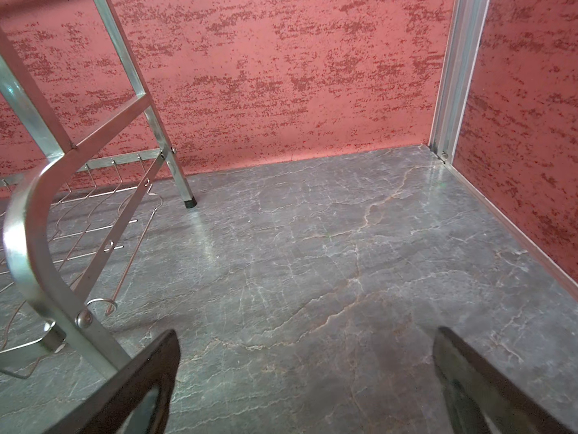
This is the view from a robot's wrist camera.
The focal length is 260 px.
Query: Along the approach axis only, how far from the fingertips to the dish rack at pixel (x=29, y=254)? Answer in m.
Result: about 0.044 m
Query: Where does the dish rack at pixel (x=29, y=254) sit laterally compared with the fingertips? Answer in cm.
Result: 13.6 cm to the left
